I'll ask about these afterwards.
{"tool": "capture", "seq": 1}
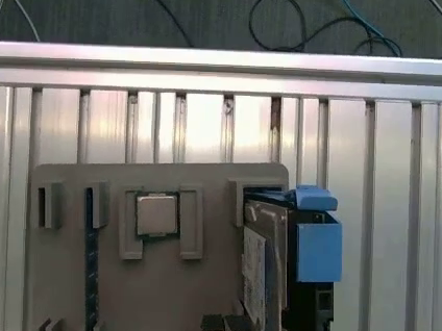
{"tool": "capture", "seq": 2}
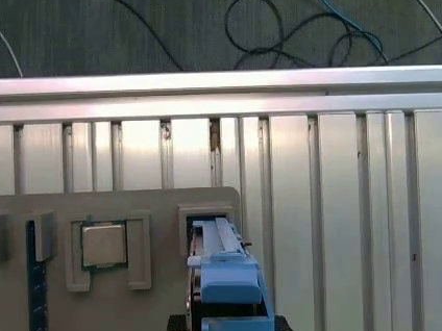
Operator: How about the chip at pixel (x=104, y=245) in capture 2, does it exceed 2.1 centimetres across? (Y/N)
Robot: Y
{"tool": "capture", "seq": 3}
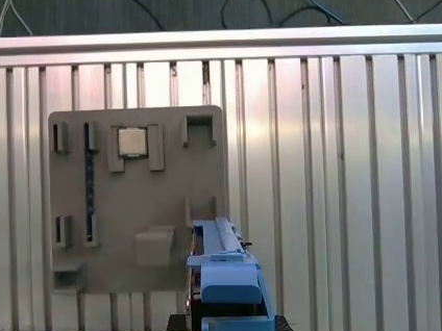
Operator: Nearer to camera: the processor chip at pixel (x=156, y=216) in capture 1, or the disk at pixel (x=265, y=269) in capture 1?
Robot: the disk
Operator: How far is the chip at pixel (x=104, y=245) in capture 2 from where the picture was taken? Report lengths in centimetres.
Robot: 31.6 centimetres
